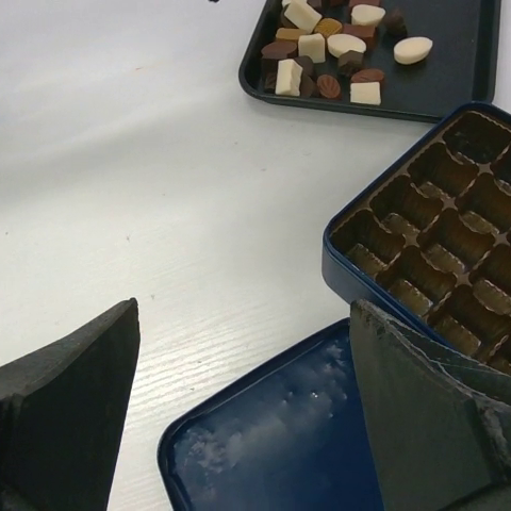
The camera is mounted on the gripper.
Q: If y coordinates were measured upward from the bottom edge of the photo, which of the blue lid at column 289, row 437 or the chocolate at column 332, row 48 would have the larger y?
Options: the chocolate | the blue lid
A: the chocolate
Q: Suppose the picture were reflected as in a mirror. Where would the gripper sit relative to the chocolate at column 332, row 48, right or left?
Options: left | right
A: right
